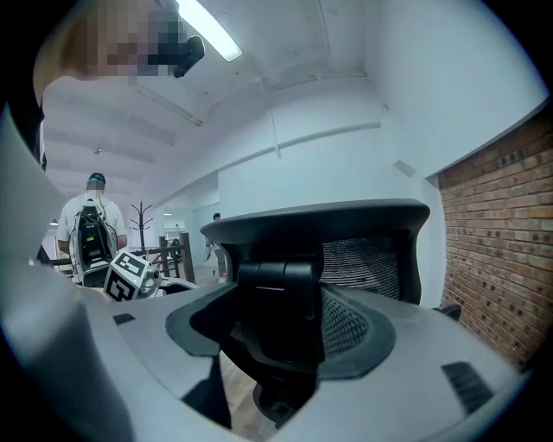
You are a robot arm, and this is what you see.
The z-distance from the camera to point column 170, row 268 is two hundred seventy-four centimetres.
Seen from the camera, point column 197, row 205 lies at a depth of four hundred fifty-one centimetres.
The camera is separated from point column 225, row 127 by one hundred seventy-nine centimetres.
Point column 225, row 127 and point column 348, row 134 are one hundred eighty-four centimetres apart.
The camera is separated from point column 348, row 134 by one hundred twenty centimetres.
Weighing point column 203, row 156 against point column 181, row 146 for camera distance, the nearer is point column 203, row 156.
The distance between the lens and point column 198, row 149 is two hundred four centimetres.
